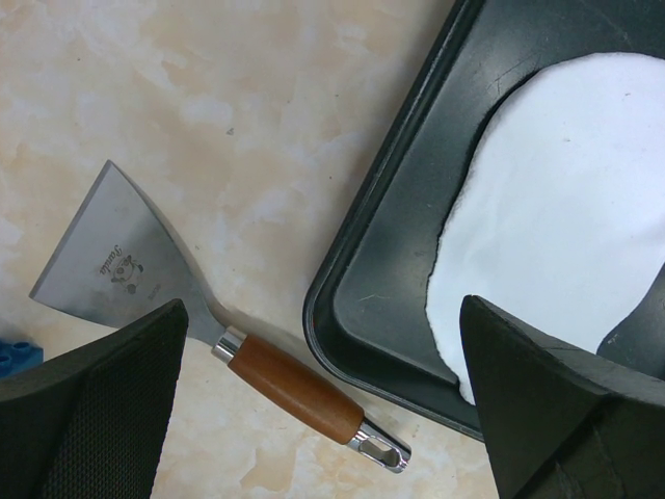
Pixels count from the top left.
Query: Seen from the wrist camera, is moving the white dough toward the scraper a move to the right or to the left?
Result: Left.
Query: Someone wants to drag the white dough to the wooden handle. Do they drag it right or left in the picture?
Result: Left.
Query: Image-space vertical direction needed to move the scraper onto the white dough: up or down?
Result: Up.
